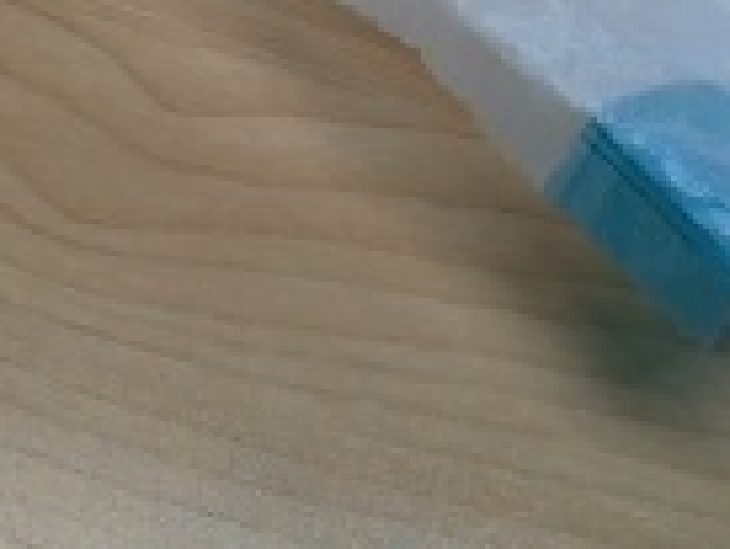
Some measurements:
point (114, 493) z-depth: 5.3 inches.
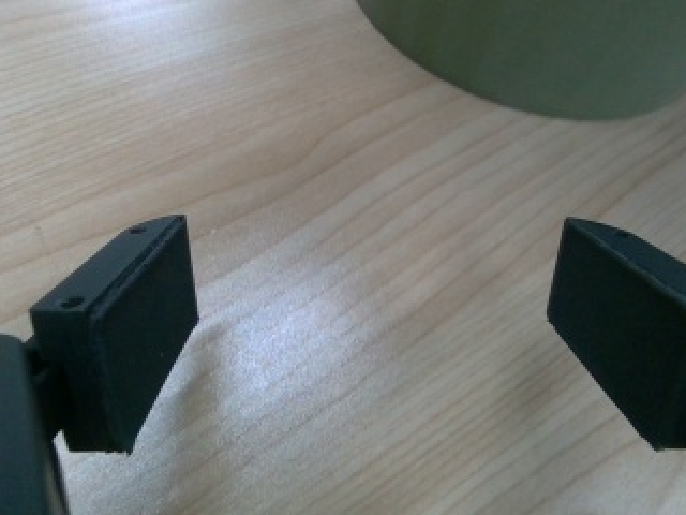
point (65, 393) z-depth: 2.7 inches.
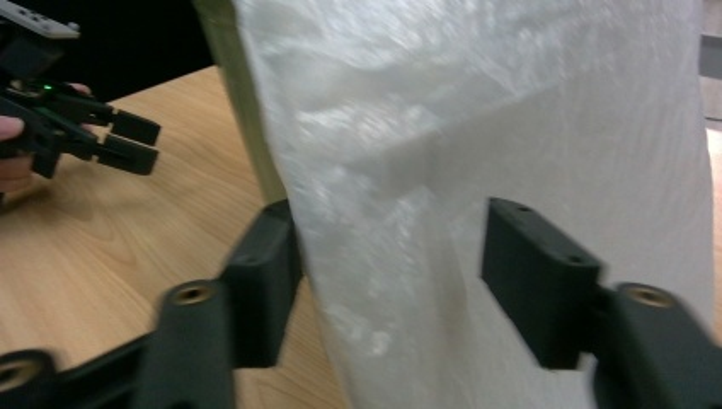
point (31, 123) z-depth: 10.3 inches.
